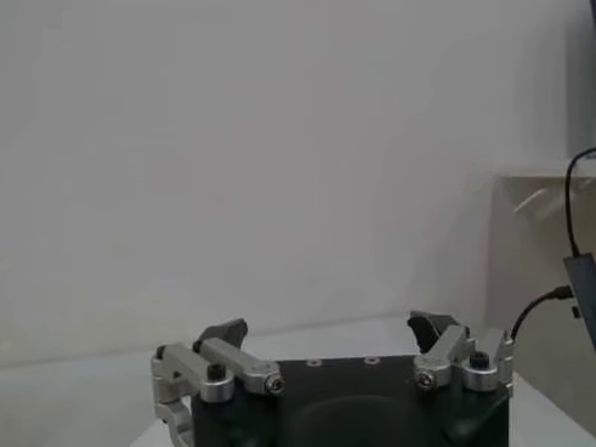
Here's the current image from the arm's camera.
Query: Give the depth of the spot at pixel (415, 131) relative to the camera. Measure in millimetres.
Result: It's about 603 mm away.
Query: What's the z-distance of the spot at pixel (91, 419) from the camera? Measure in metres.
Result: I'd say 0.434 m.
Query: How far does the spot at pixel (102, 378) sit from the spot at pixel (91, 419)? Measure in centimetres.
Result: Roughly 10.2 cm in a straight line.
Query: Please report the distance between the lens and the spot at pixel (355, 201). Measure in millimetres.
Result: Close to 610 mm.
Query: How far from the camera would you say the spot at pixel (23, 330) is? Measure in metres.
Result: The depth is 0.599 m.
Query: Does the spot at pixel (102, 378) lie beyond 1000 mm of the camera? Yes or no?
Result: no
